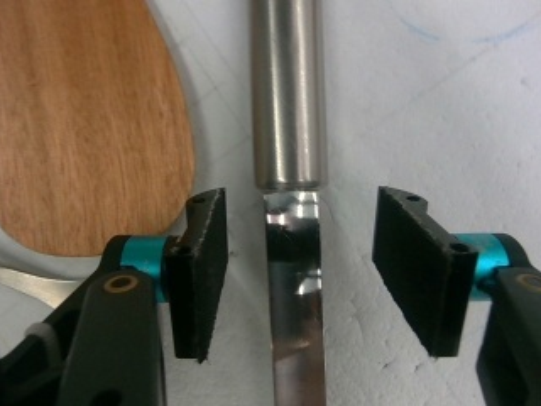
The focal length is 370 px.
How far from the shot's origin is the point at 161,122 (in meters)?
0.116

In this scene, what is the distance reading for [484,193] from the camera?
115mm

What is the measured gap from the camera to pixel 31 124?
119 mm

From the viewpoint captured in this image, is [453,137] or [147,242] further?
[453,137]

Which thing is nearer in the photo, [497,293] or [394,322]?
[497,293]

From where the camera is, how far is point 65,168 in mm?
120

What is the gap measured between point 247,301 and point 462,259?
7.1cm

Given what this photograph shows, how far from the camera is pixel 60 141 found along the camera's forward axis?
0.119m

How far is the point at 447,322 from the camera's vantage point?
0.071 metres

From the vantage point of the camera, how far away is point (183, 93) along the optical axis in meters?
0.115

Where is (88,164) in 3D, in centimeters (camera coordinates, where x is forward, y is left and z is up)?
(11.9, 6.0, 1.2)

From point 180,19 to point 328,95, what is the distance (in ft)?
0.176

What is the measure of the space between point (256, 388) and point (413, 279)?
0.071 meters

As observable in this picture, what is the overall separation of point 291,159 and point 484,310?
0.071 m

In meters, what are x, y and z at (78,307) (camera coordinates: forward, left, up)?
(0.067, 0.036, -0.019)

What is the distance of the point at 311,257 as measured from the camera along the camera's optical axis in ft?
0.356

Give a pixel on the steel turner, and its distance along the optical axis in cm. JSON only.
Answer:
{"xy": [289, 110], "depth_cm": 10.9}
